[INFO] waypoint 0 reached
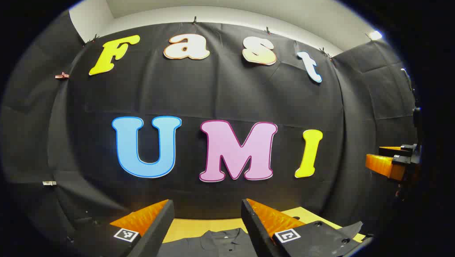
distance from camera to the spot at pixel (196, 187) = 59.3 cm
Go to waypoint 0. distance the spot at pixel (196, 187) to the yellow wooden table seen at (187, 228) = 27.2 cm
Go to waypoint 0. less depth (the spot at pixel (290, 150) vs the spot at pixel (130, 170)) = The spot at pixel (130, 170)
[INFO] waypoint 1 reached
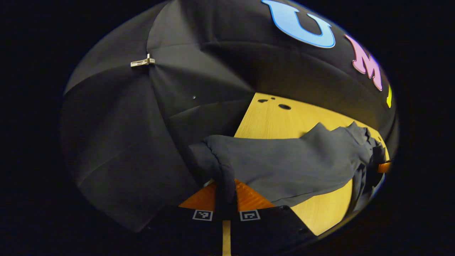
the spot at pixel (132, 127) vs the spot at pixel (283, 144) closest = The spot at pixel (283, 144)
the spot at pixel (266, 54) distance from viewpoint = 33.1 cm
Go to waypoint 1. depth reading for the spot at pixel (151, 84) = 32.6 cm
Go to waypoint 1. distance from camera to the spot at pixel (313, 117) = 35.2 cm
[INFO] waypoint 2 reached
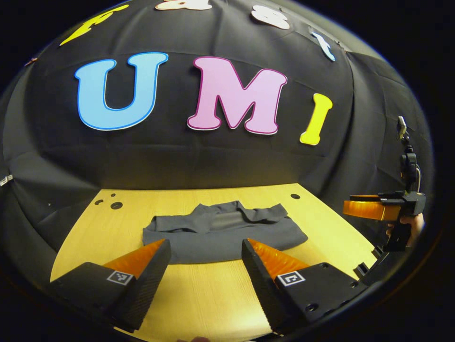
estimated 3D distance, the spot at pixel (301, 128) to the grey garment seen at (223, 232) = 57.8 cm
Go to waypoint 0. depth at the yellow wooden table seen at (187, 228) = 52.9 cm
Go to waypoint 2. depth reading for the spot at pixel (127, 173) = 52.1 cm
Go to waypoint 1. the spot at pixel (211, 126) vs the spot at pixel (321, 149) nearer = The spot at pixel (321, 149)
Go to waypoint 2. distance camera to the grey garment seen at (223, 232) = 44.2 cm
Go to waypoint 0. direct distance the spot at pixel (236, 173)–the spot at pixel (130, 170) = 49.4 cm
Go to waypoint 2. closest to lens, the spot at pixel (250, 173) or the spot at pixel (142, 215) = The spot at pixel (142, 215)
